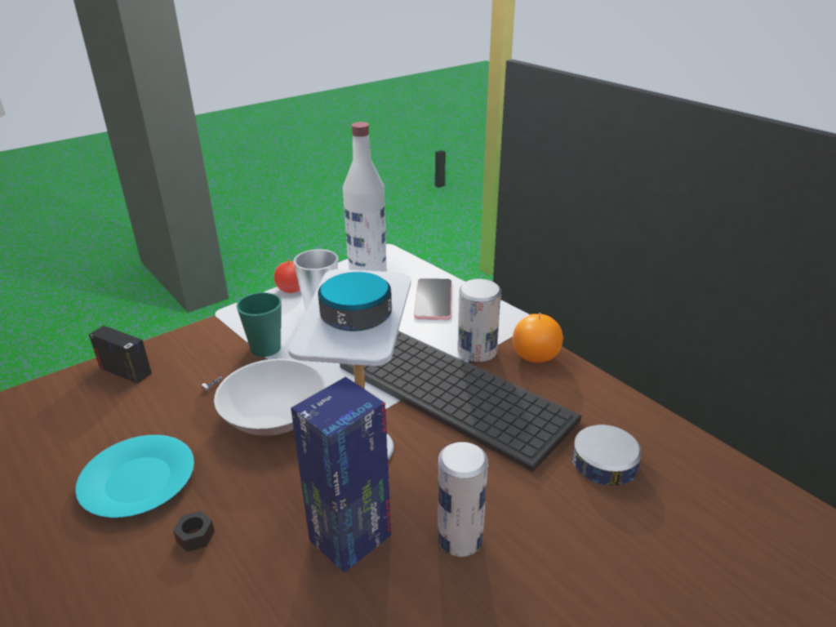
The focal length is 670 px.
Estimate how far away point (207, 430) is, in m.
0.951
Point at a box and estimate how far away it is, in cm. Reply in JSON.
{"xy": [344, 470], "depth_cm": 67.7}
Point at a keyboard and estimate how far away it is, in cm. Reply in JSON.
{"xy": [473, 401], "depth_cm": 97.4}
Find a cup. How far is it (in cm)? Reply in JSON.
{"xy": [262, 325], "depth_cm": 105.7}
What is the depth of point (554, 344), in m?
1.043
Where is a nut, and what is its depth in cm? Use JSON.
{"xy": [196, 537], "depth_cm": 76.9}
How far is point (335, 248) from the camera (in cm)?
332.1
